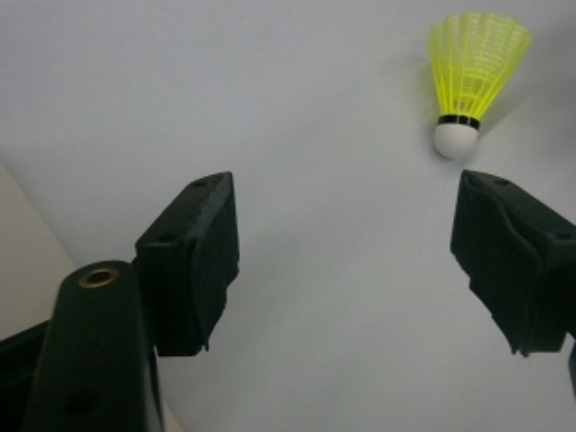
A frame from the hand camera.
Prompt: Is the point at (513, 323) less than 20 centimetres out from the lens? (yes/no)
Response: yes

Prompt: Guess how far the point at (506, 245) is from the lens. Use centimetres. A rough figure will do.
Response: 8 centimetres

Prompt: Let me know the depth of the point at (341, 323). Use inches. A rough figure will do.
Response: 9 inches

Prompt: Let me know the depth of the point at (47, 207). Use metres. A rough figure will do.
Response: 0.23 metres

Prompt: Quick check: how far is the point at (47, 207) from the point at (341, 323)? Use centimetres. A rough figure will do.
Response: 18 centimetres

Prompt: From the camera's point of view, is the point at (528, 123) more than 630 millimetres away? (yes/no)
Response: no

